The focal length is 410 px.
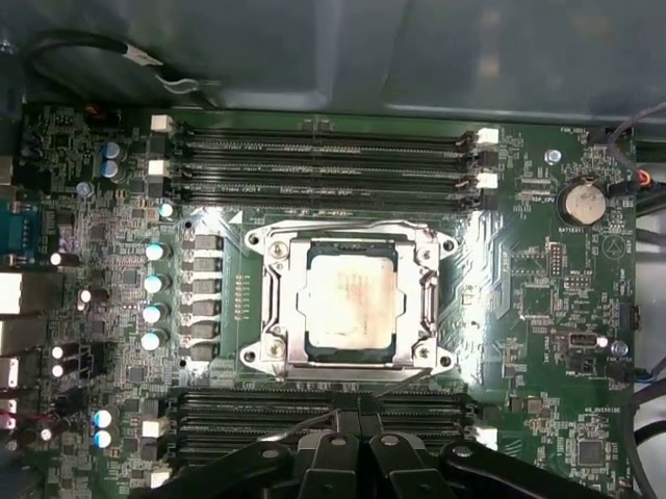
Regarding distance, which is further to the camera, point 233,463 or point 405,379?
point 405,379

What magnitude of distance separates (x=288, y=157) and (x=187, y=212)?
56mm

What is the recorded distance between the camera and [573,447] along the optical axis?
20.4 cm

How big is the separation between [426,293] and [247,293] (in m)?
0.09

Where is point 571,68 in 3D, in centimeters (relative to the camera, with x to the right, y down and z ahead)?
(9.2, -7.2, 15.6)

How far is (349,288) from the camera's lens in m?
0.19

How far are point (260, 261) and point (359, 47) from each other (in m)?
0.10

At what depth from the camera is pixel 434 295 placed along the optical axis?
0.20 metres

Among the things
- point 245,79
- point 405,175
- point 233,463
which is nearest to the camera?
point 233,463

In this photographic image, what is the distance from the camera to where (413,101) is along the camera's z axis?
0.19m

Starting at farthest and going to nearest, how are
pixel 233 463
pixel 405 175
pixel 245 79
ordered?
pixel 405 175
pixel 245 79
pixel 233 463

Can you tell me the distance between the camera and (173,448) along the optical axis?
186mm

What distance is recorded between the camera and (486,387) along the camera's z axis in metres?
0.20

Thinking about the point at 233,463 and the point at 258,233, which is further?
the point at 258,233

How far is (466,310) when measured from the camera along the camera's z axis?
0.20 m

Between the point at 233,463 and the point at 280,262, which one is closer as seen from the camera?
the point at 233,463

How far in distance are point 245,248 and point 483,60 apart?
130 millimetres

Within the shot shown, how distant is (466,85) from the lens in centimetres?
17.5

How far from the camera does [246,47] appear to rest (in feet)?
0.51

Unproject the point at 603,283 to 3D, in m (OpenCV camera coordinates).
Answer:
(0.138, 0.014, 0.207)

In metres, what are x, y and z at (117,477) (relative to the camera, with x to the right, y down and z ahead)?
(-0.103, 0.107, 0.196)

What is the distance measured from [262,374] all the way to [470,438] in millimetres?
102

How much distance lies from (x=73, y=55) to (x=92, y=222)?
0.08 metres
